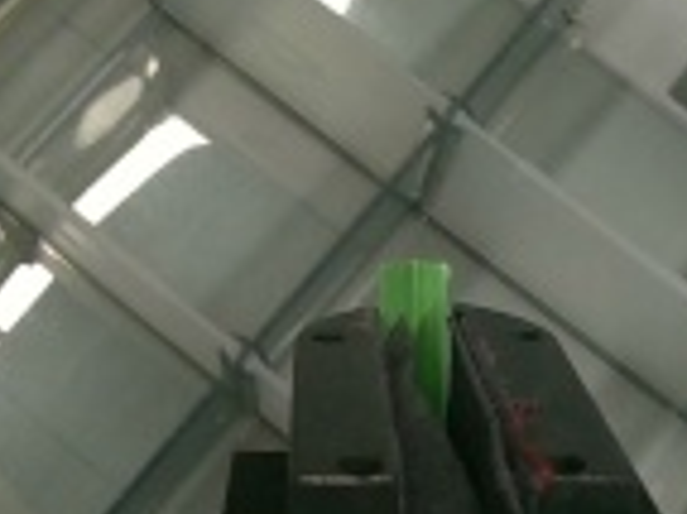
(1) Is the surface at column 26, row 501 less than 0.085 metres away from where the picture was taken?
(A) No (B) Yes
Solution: (A)
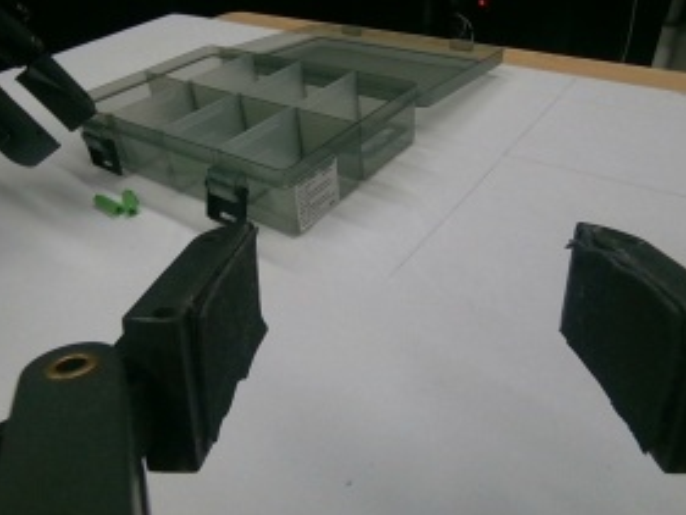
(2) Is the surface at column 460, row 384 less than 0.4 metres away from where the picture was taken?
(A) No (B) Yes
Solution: (B)
